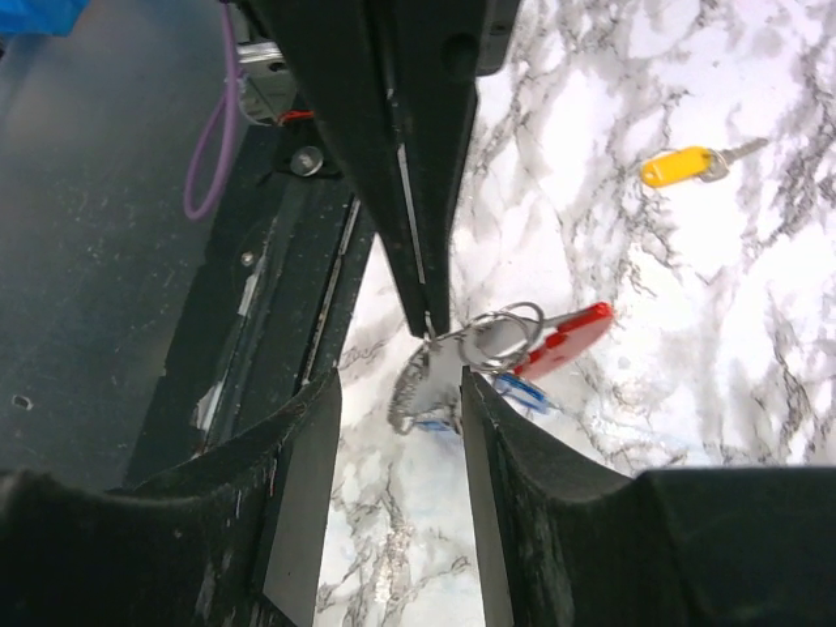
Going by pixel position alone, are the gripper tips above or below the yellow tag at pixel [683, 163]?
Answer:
below
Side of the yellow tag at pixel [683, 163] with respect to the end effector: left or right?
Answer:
right
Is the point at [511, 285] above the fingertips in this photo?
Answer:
yes
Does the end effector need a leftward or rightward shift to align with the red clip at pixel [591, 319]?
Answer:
right
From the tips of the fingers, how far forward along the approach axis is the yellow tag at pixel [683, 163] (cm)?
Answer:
about 24 centimetres
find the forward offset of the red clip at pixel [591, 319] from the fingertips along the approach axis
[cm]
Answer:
about 4 centimetres
